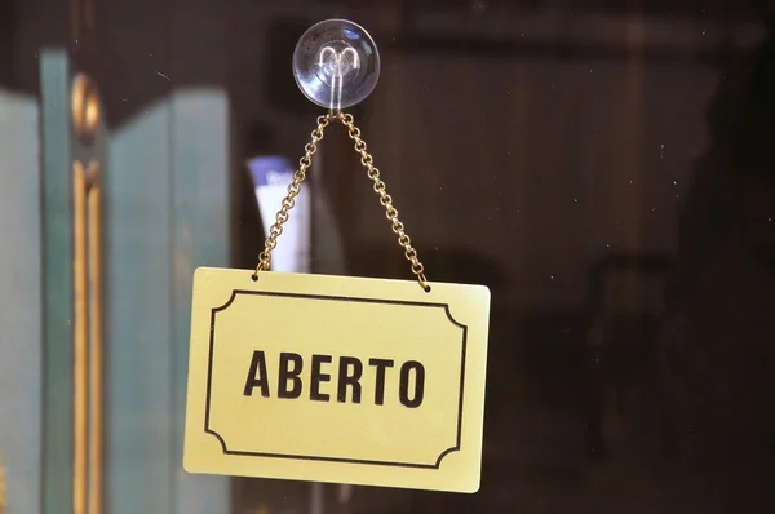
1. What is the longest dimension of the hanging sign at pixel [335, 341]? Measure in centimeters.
21 centimeters or so.
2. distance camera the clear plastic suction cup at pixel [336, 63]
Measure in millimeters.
About 588 millimeters.
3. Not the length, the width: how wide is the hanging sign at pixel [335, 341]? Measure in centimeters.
About 14 centimeters, judging by the image.
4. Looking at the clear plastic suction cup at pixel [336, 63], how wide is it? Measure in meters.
Looks like 0.04 meters.
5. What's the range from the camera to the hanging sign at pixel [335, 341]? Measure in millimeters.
Looks like 554 millimeters.
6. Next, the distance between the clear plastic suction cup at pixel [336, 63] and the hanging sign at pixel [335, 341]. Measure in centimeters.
My estimate is 14 centimeters.
